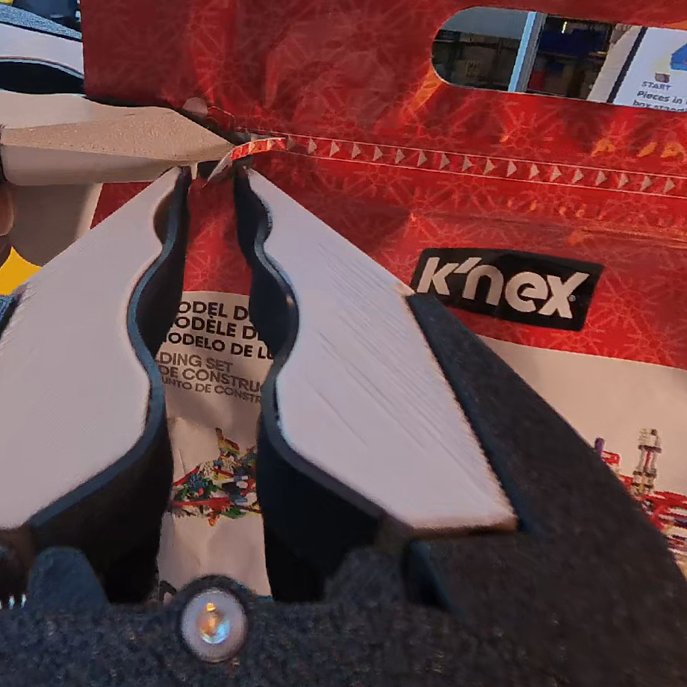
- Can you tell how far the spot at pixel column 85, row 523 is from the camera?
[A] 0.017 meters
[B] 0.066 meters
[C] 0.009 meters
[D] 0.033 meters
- B
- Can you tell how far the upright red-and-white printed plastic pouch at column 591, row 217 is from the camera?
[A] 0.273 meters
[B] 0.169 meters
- B
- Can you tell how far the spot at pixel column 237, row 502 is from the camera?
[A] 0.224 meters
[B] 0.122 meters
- A
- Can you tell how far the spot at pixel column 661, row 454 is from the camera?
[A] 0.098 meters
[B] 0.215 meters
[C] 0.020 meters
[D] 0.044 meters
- B
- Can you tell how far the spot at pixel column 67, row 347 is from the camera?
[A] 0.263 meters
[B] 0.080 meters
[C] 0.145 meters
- B
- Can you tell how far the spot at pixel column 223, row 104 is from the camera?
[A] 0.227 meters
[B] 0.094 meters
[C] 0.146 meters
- C
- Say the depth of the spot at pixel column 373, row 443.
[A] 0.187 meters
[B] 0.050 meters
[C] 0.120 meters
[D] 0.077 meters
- D
